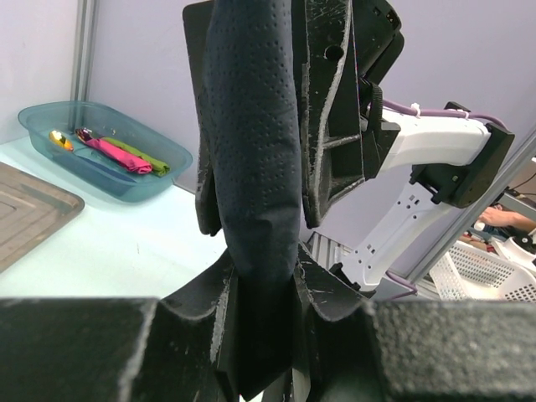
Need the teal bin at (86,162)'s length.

35.6 cm

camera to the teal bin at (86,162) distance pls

71.2 cm

